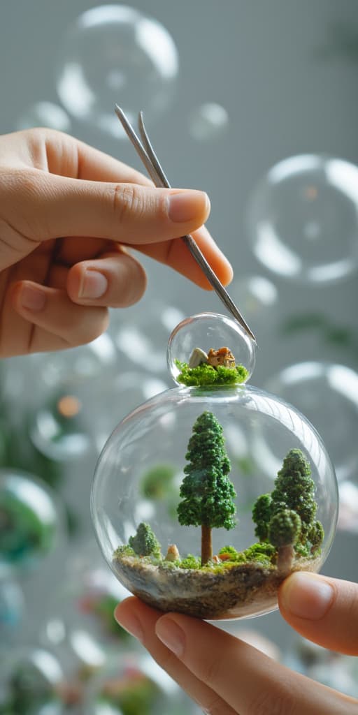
distance the metal tweezers at (162, 181) and the large glass sphere at (213, 498)
11.5 cm
Tell me the width of the large glass sphere at (213, 498) in the real world.
7.2 cm
Which one is farther, camera-wise: the metal tweezers or the large glass sphere at (213, 498)?
The metal tweezers
